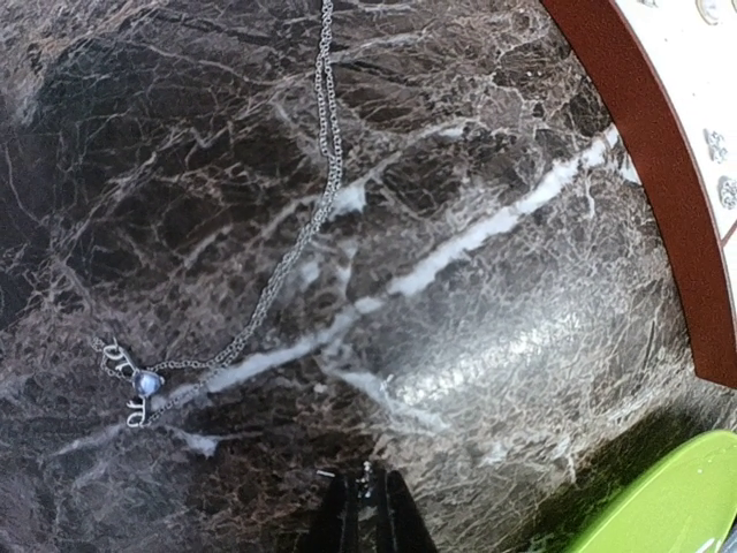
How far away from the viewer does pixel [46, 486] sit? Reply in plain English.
Approximately 8.2 cm.
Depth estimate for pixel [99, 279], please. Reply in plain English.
I'd say 8.3 cm.
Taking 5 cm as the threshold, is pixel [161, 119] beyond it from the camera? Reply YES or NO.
YES
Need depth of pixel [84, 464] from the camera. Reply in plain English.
That's 8.4 cm.
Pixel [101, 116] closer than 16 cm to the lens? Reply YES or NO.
YES
